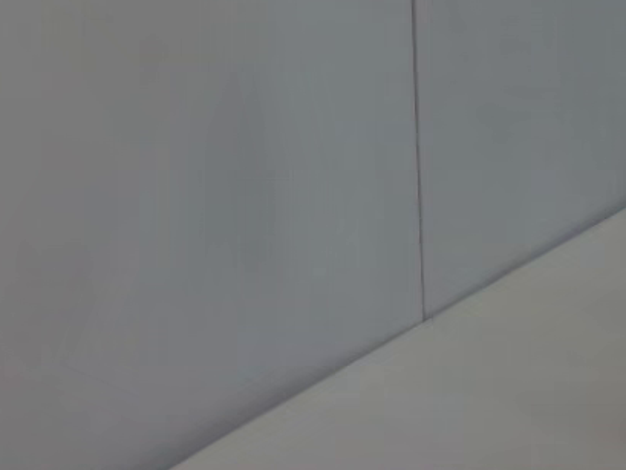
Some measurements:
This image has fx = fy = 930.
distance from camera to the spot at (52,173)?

0.457 metres

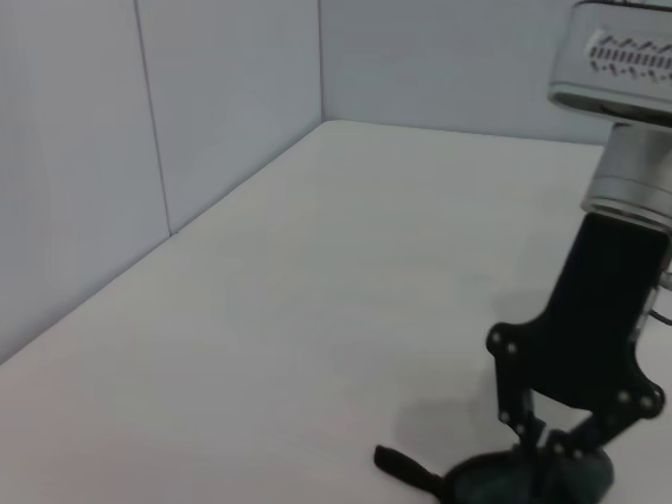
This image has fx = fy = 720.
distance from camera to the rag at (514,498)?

0.391 metres

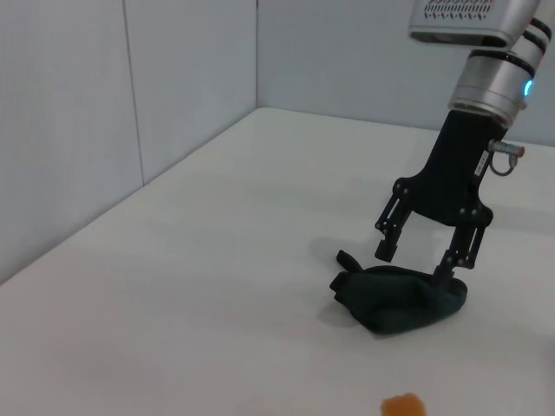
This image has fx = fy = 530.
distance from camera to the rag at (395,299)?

0.486 metres

